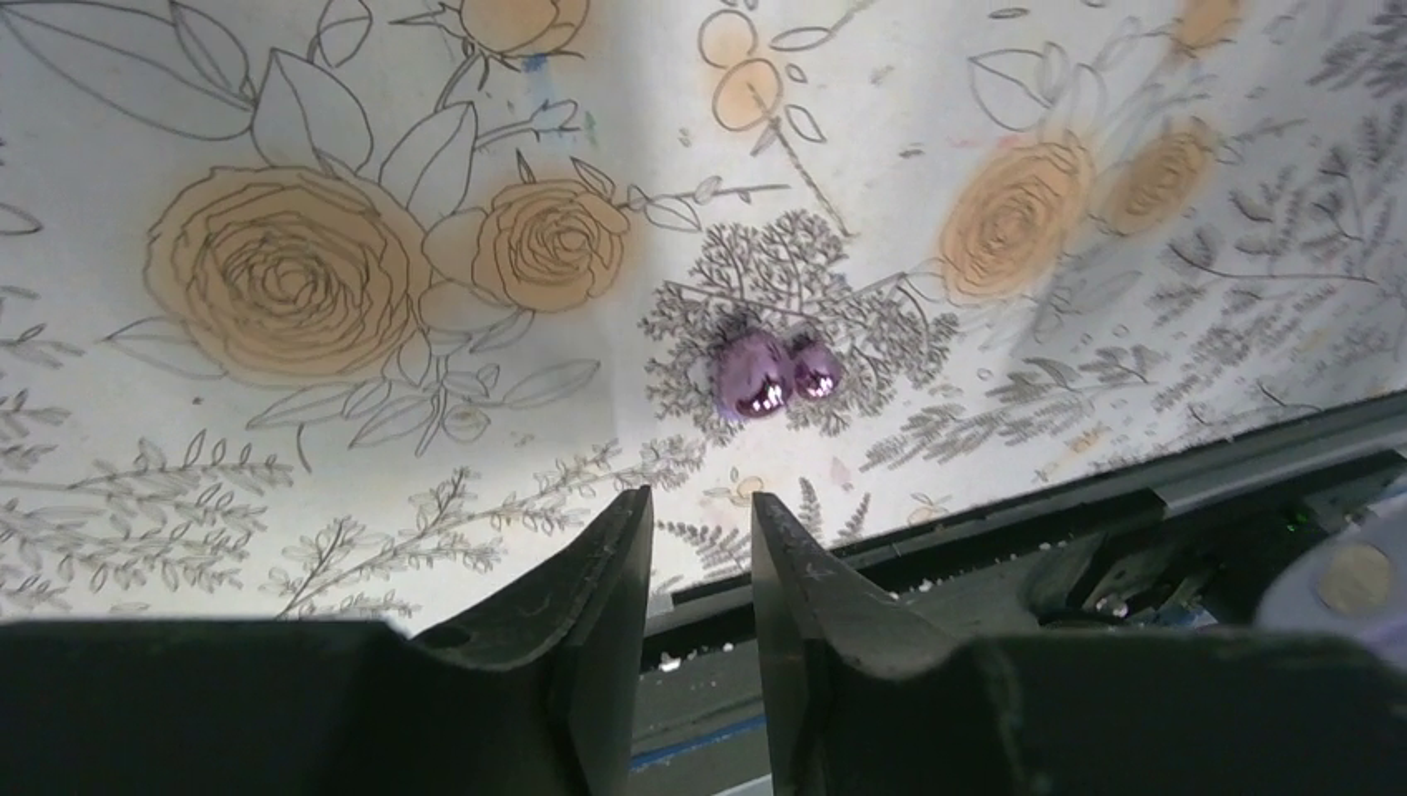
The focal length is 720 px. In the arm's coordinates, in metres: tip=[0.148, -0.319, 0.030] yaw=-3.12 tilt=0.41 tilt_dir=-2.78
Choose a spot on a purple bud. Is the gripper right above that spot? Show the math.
Purple bud: at (749, 368)
Where the gripper would land: (661, 426)
Offset right in the picture ≈ 0.019 m
Offset up in the picture ≈ 0.017 m
Picture right, in the arm's axes = (cos(yaw), sin(yaw)) = (cos(-3.12), sin(-3.12)) = (-1.000, -0.022)
Picture up, in the arm's axes = (-sin(yaw), cos(yaw)) = (0.022, -1.000)
Move = offset right * picture right + offset up * picture up = 0.019 * (-1.000, -0.022) + 0.017 * (0.022, -1.000) = (-0.019, -0.017) m
Target = tip + move = (0.148, -0.319) + (-0.019, -0.017) = (0.129, -0.336) m
Length of the move = sqrt((-0.019)^2 + (-0.017)^2) = 0.025 m
Lined up (within 0.02 m)? 0.025 >= 0.02, so no
